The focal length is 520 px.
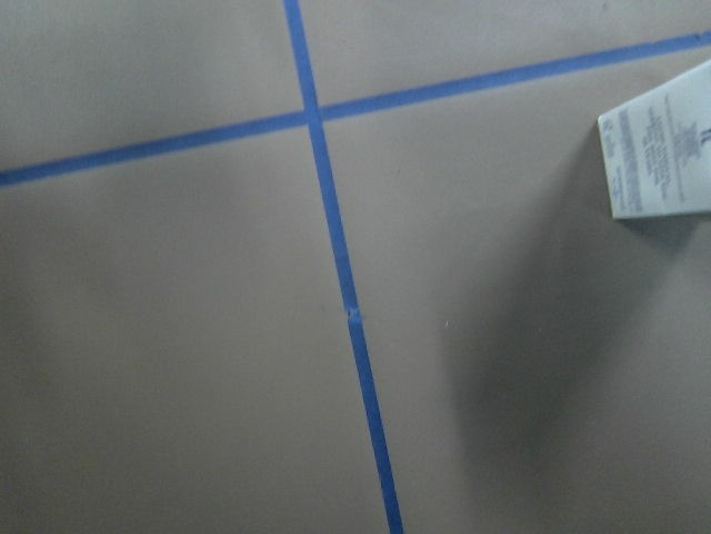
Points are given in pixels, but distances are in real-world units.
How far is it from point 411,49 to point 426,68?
16 millimetres

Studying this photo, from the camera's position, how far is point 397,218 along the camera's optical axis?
1.149 ft

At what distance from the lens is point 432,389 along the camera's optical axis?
359mm

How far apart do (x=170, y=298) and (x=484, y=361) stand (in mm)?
219

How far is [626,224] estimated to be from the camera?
1.163 ft

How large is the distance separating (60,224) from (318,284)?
176mm

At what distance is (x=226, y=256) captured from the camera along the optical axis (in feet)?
1.144

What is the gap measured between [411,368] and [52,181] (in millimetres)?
271

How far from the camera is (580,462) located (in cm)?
36.6

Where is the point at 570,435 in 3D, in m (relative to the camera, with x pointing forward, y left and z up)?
(0.364, -0.151, -0.117)

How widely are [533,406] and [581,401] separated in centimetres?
3.4

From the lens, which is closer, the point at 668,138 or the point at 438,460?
the point at 668,138

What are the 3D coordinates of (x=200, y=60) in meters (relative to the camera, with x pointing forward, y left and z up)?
(0.339, 0.102, 0.137)

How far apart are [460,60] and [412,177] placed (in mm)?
83

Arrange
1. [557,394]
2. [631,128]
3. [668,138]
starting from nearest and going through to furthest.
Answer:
[668,138], [631,128], [557,394]

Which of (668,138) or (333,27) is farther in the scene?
(333,27)

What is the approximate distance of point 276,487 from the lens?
36.1 cm

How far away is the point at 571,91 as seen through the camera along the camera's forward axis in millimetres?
347

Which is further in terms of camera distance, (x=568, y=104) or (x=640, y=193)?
(x=568, y=104)

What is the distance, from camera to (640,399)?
36.4 centimetres

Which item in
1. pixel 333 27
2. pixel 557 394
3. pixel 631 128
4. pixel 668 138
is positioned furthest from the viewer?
pixel 557 394

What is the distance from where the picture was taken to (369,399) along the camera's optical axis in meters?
0.359

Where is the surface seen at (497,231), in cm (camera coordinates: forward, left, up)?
(35.3, -9.6, 2.6)
